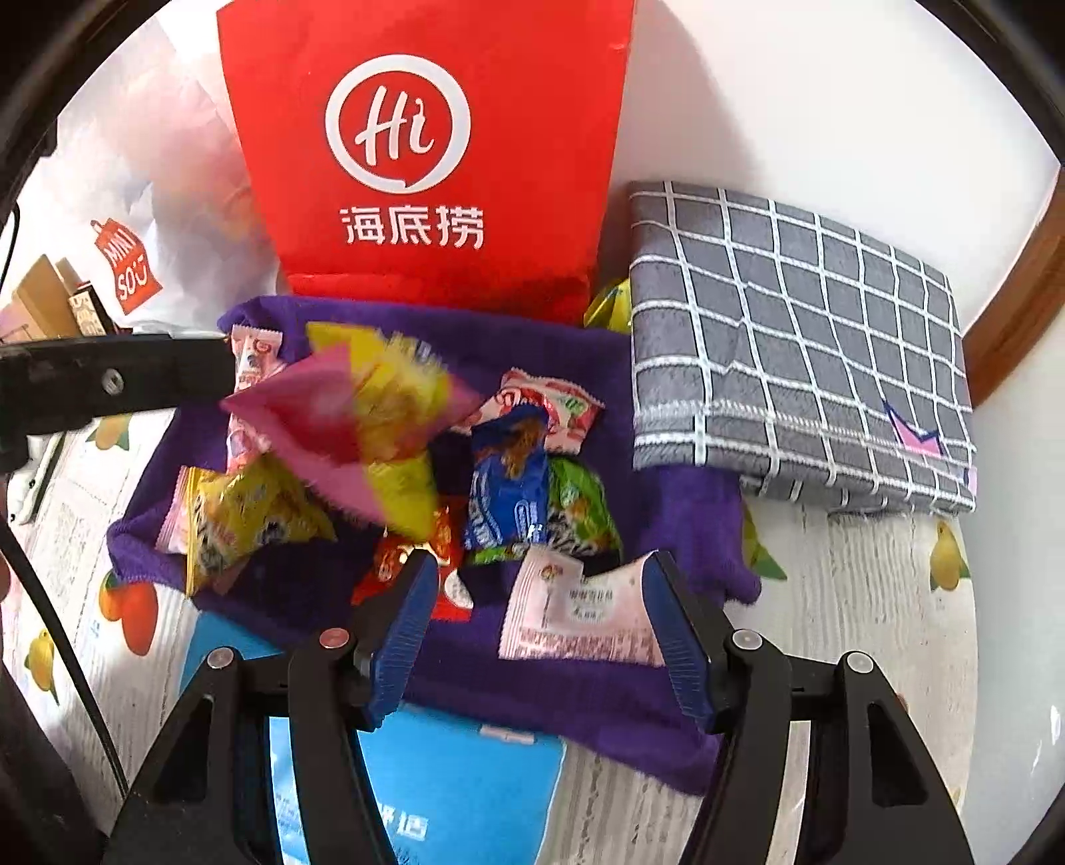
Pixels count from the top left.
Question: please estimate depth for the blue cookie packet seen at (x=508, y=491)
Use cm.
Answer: 16.9

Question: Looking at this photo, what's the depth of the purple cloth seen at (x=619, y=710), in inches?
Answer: 5.8

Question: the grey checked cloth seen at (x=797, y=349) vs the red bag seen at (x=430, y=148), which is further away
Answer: grey checked cloth

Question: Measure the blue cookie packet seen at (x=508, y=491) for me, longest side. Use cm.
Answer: 6.2

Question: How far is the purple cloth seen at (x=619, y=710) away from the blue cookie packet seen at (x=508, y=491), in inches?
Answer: 4.2

